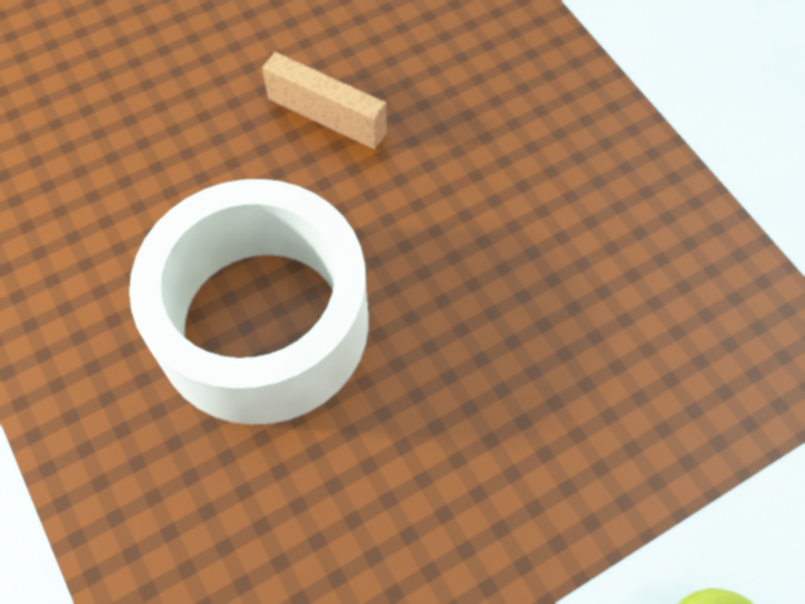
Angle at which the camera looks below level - 64 deg
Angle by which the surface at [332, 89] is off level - 1 deg
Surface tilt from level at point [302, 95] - 90 deg
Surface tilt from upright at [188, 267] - 0 deg
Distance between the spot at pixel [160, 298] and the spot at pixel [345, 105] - 6 inches
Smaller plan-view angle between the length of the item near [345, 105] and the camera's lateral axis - 30 deg
